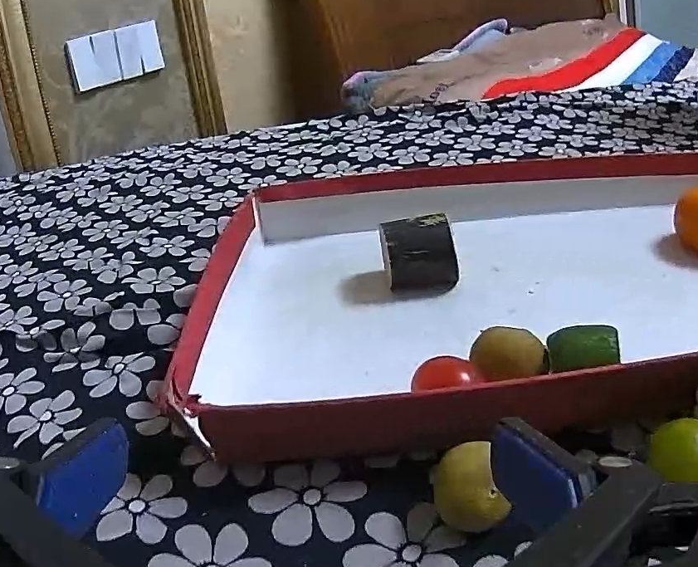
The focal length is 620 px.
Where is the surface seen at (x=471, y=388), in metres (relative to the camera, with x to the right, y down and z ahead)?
(0.039, 0.033, 0.194)

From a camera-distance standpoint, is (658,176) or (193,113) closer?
(658,176)

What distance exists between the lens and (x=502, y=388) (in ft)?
0.634

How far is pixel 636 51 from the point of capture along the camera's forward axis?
5.352 ft

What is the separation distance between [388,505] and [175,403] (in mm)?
79

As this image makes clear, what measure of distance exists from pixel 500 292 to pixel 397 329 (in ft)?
0.189

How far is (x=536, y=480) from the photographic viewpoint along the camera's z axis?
108mm

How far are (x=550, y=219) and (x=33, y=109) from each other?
32.23 inches

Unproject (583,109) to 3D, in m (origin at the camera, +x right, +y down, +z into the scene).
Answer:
(0.247, -0.180, 0.600)

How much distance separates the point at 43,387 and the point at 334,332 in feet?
0.473

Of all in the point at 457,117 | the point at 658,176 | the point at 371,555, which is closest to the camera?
the point at 371,555

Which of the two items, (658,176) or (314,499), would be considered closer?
(314,499)

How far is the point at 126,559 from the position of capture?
0.591 ft

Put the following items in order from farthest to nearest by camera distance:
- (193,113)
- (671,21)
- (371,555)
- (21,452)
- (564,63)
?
1. (671,21)
2. (564,63)
3. (193,113)
4. (21,452)
5. (371,555)

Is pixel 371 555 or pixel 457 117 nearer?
pixel 371 555

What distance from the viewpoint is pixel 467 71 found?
119.0 centimetres

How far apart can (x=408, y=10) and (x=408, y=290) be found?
128.1 cm

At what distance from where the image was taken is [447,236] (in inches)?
11.65

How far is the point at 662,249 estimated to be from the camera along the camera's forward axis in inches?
12.47

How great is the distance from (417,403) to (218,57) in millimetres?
1114

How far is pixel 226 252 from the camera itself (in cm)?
30.8

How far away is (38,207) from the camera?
0.529 meters

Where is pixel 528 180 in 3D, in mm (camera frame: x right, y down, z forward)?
(109, -62, 363)
